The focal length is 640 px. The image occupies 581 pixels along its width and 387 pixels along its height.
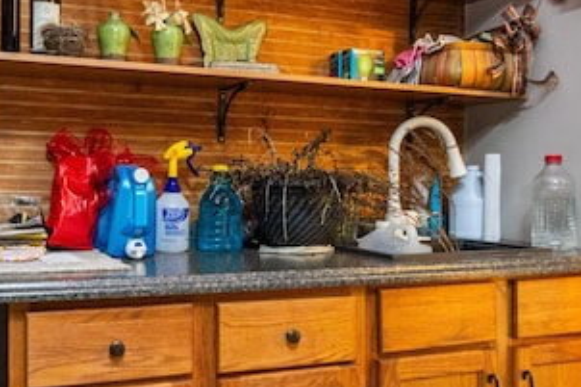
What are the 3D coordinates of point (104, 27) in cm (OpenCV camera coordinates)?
(-53, -47, 177)

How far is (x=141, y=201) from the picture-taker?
68.0 inches

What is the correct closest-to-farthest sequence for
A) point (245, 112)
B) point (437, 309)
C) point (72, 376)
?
point (72, 376) < point (437, 309) < point (245, 112)

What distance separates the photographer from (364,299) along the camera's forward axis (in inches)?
60.5

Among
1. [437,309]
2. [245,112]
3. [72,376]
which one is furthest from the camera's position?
[245,112]

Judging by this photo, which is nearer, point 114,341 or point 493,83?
point 114,341

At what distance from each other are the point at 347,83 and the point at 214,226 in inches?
23.4

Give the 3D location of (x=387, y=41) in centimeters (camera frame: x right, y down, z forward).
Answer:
(35, -56, 238)

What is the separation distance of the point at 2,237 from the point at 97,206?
0.28m

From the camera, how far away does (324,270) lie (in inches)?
58.6

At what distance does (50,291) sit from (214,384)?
41 centimetres

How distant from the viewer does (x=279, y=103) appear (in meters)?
2.18

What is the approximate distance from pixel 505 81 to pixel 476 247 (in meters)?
0.55

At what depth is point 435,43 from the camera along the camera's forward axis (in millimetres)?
2144

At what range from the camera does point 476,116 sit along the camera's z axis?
2444 millimetres

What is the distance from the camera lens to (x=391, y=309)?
155 centimetres

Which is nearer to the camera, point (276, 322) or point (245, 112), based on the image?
point (276, 322)

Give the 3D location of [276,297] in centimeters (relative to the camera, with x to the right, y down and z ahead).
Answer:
(-4, 23, 144)

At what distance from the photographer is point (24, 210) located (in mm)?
1692

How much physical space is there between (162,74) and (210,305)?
75 centimetres

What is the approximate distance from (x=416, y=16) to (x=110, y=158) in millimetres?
1258

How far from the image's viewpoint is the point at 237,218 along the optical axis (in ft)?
6.25

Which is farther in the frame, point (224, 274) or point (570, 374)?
point (570, 374)
